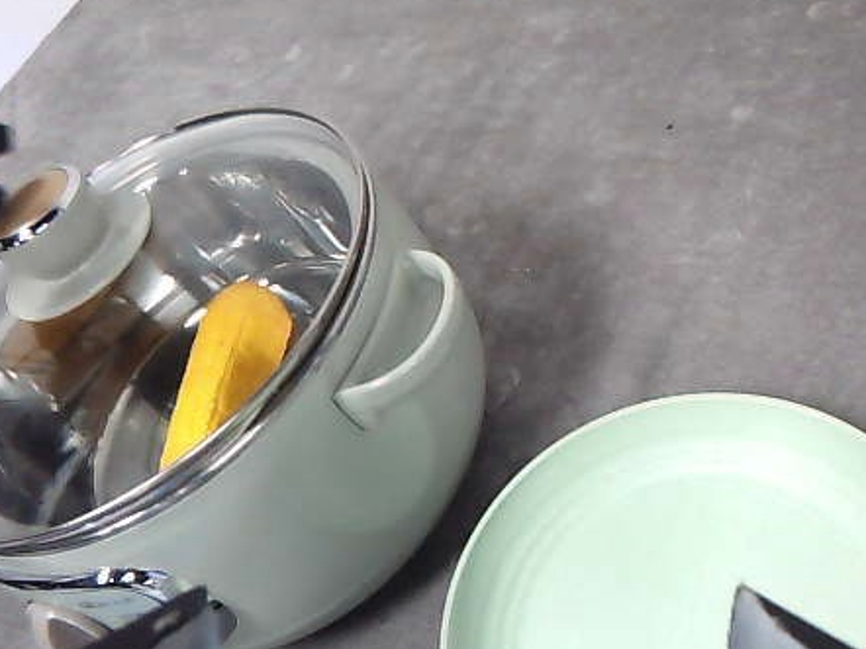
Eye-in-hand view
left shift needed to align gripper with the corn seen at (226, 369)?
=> Yes.
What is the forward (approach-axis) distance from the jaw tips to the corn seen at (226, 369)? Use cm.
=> Approx. 29.9 centimetres.
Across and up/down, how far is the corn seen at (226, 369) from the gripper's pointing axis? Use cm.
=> Left 12.0 centimetres and down 5.2 centimetres.
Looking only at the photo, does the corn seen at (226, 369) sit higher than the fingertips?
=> Yes.
